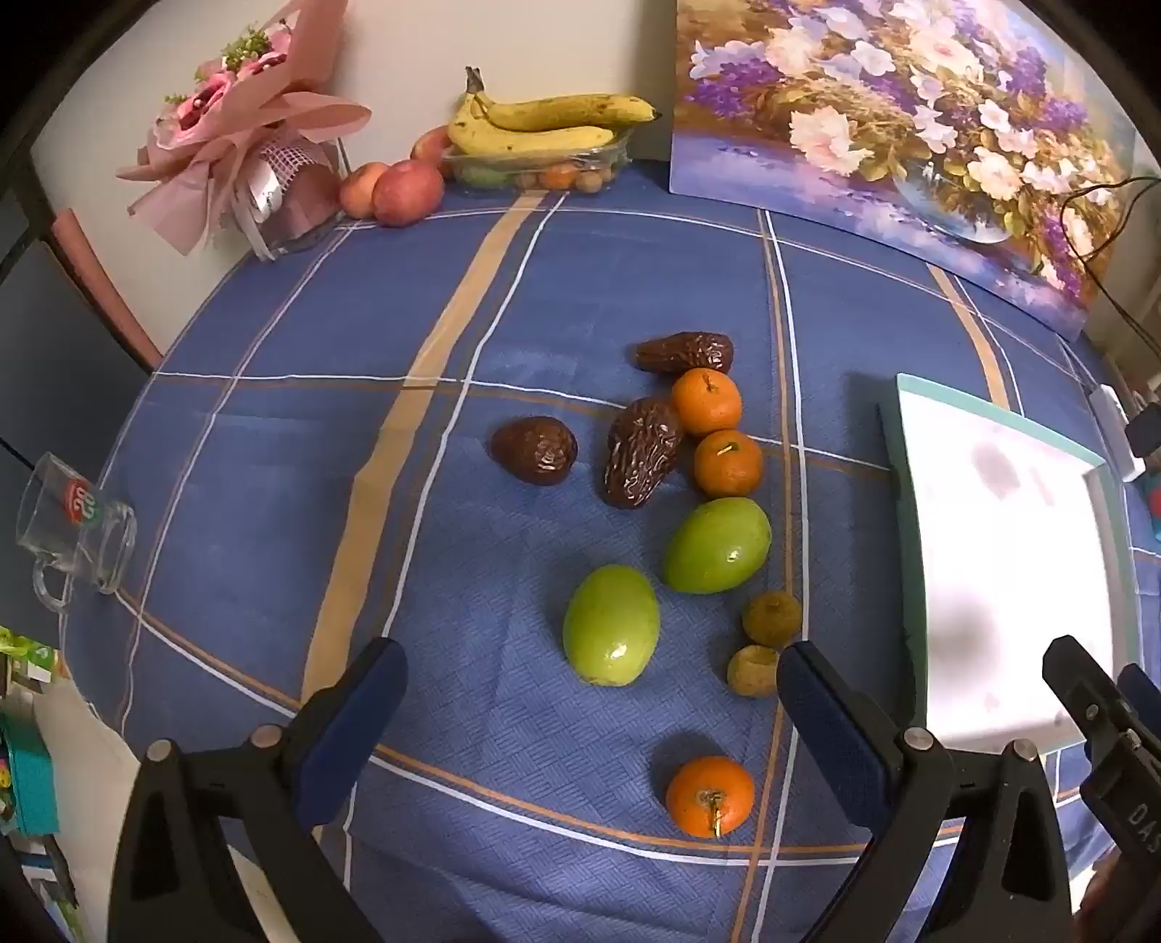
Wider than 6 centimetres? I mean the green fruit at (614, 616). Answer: no
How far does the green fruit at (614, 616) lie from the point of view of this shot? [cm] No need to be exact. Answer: 17 centimetres
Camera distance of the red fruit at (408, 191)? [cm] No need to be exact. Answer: 33 centimetres
